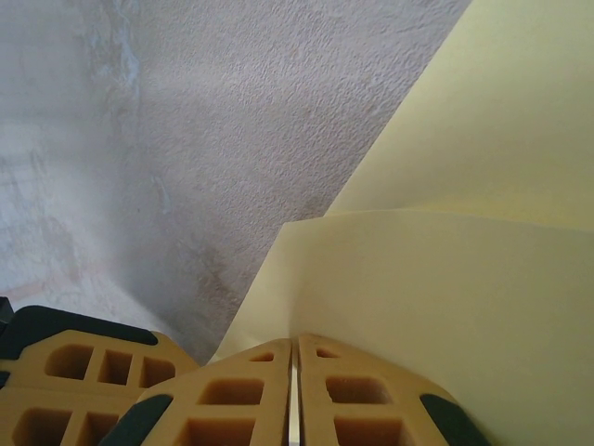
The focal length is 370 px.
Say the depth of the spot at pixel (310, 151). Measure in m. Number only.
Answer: 0.077
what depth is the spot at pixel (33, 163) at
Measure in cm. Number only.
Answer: 23.1
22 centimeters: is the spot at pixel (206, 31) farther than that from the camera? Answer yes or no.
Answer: No.
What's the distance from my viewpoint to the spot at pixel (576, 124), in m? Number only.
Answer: 0.047
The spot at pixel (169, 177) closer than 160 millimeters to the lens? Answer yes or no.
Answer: Yes.
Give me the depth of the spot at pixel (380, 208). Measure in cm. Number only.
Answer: 6.8
